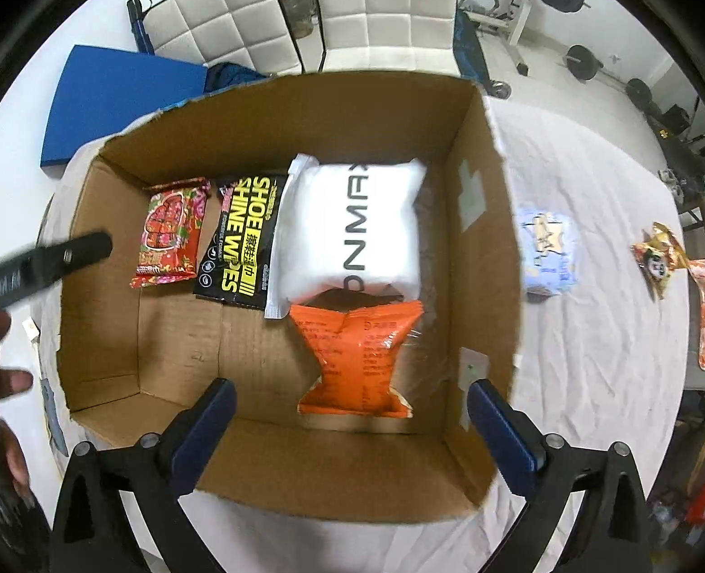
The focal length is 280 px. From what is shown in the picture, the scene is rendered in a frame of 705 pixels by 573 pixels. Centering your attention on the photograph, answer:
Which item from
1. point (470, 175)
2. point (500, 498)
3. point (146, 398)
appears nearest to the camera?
point (470, 175)

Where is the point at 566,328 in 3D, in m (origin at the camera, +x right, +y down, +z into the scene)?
(0.208, 0.038, 0.207)

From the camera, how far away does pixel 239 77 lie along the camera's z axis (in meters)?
0.553

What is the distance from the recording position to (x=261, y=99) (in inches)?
6.02

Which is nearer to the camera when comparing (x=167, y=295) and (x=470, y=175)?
(x=470, y=175)

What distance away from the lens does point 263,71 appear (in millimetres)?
620

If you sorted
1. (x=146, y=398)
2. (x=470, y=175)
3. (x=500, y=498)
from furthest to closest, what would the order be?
1. (x=146, y=398)
2. (x=500, y=498)
3. (x=470, y=175)

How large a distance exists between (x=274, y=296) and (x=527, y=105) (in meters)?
0.352

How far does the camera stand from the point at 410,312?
173 mm

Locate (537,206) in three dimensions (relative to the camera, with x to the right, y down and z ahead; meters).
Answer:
(0.182, -0.081, 0.220)

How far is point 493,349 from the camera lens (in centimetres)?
13.3

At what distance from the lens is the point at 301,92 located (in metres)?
0.151

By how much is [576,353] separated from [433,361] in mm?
159

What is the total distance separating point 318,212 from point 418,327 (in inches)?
4.63

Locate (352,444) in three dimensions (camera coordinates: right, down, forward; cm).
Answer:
(0.0, 12.1, 18.8)

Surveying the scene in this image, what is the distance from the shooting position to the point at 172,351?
232 millimetres

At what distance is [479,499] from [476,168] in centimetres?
19.6

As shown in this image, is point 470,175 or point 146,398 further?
point 146,398

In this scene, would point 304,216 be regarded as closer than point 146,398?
Yes

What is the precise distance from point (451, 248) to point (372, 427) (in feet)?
0.526

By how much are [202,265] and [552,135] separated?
0.403 meters

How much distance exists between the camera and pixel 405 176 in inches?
6.74

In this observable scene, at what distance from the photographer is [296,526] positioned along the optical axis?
0.653 feet
